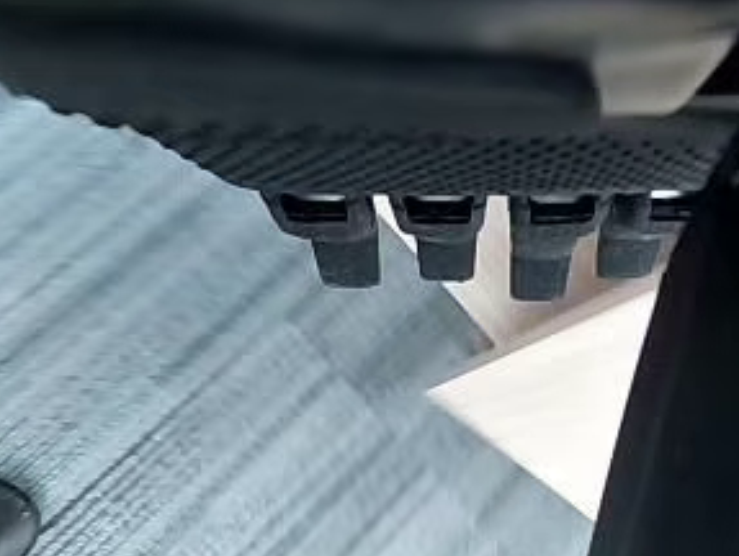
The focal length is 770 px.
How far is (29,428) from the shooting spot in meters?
0.552

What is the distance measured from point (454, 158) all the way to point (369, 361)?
1.816 ft

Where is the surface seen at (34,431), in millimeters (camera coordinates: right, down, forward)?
(-225, 107, 552)

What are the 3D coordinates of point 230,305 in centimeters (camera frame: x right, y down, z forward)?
(-10.3, 2.2, 60.5)

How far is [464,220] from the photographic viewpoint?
0.429ft

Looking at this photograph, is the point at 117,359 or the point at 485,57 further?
the point at 117,359

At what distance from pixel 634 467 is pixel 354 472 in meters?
0.556

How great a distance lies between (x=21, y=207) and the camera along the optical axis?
0.588m

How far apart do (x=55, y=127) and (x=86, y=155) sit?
1.03 inches

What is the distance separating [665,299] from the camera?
5.7 cm

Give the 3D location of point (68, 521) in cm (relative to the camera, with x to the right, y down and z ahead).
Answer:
(-20.5, 16.7, 54.1)

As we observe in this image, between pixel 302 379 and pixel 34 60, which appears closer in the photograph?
pixel 34 60

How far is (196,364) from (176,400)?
3.0 cm

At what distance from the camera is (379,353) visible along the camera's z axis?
62.6 centimetres

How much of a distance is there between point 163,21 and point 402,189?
1.63 inches

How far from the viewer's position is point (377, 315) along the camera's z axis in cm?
63.3

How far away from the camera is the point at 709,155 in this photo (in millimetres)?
63

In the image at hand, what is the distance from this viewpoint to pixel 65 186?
1.966 ft

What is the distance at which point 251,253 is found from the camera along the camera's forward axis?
62.0cm

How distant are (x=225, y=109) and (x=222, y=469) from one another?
0.542 metres

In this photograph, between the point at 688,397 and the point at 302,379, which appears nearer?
the point at 688,397
